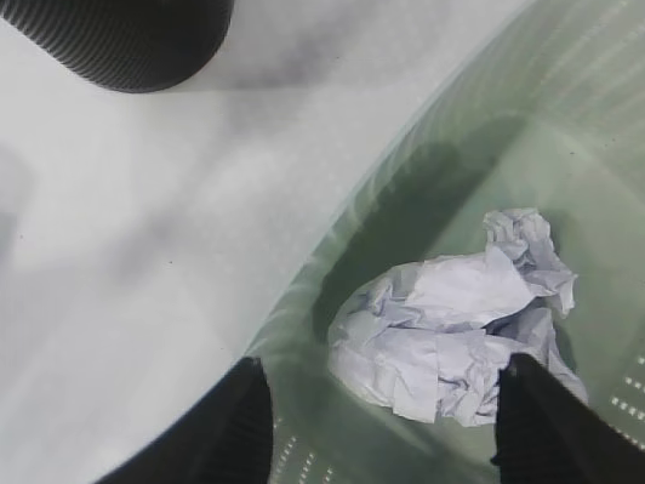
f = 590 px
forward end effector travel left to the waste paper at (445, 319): 93 millimetres.
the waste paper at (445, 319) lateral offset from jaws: 25 millimetres right.
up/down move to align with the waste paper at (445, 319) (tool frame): 44 millimetres down.
